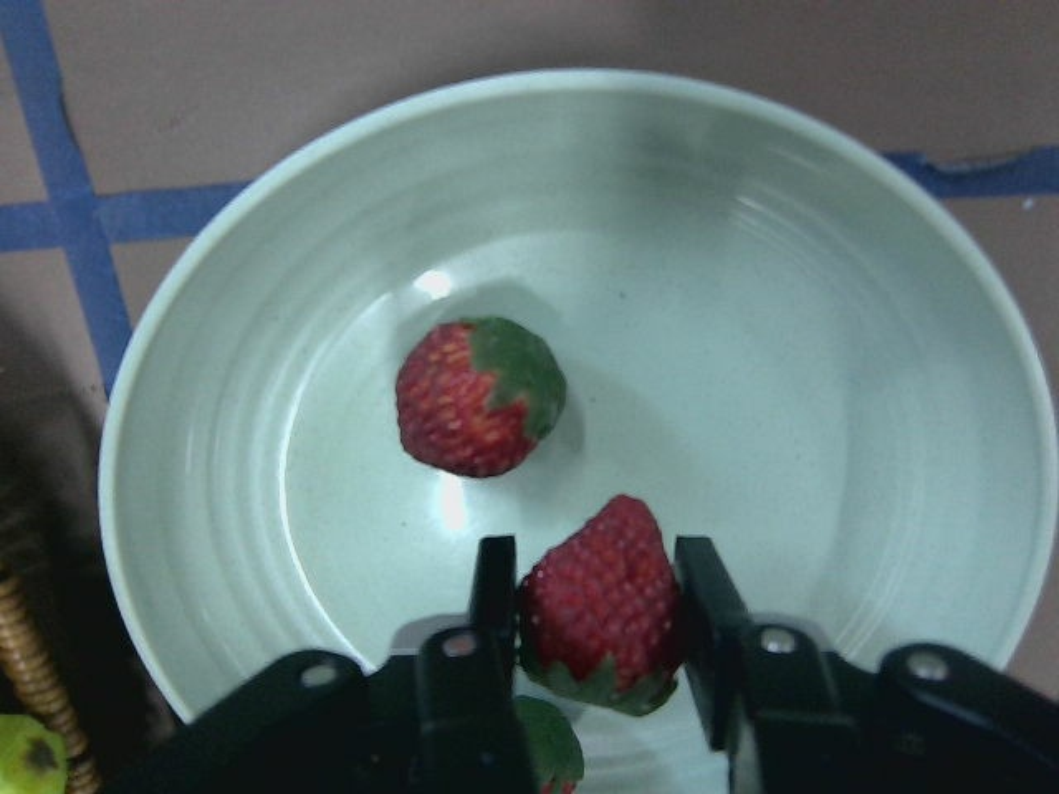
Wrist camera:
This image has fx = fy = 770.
Which one is farther, camera-wise: the plate or the strawberry seen at x=483, y=384? -> The plate is more distant.
From this photo, how wide is the strawberry seen at x=483, y=384? -> Something like 30 mm.
